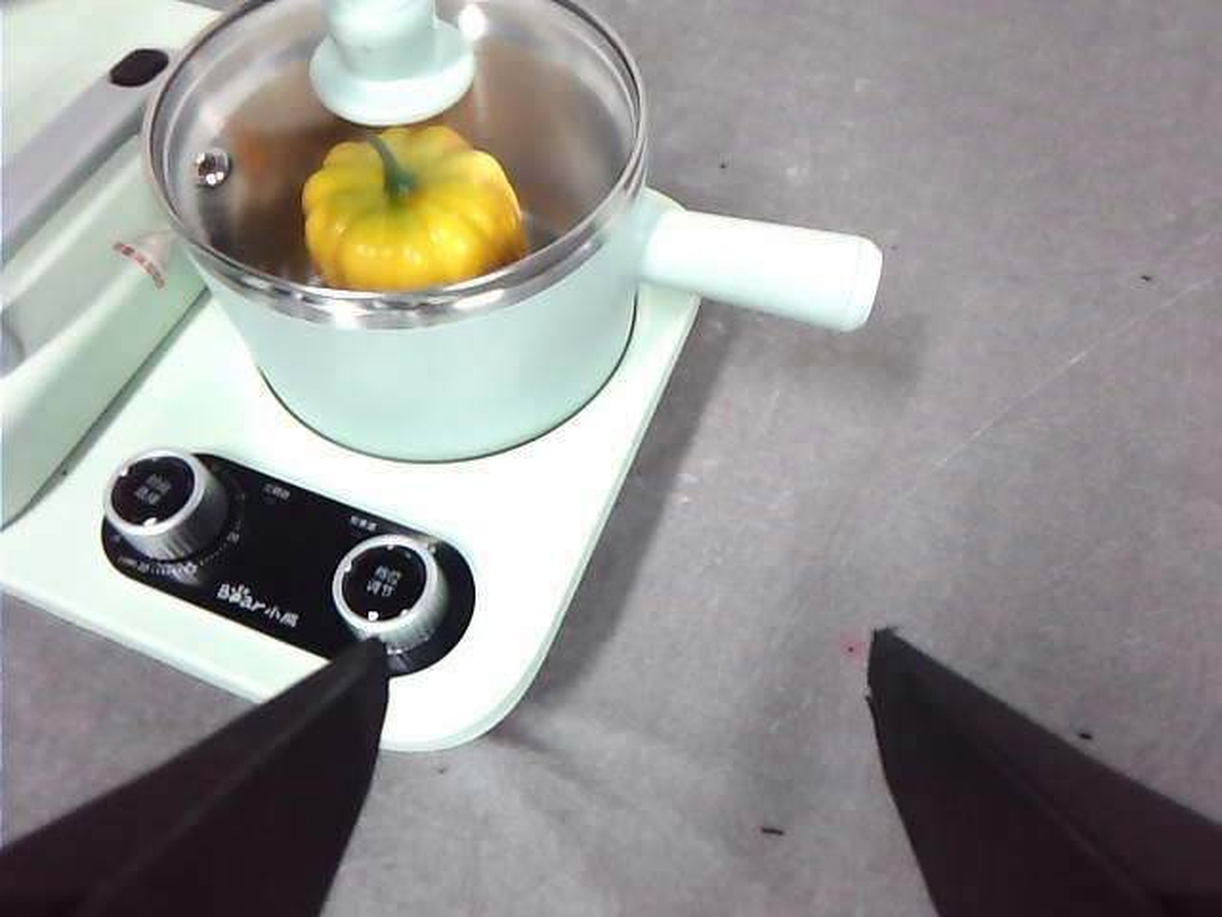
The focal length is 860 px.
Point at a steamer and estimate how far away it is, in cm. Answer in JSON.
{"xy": [461, 362], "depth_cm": 26.7}
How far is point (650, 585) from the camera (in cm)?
35.5
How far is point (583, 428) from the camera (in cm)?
32.6
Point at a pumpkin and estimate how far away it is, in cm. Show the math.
Pixel: (413, 207)
Edges: (303, 219), (516, 197)
Apparent span = sqrt((516 - 303)^2 + (219 - 197)^2) = 214 px
True span ≈ 7.8 cm
Depth = focal length * true span / apparent span = 860 * 7.8 / 214 = 31.3 cm
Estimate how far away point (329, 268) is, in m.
0.315
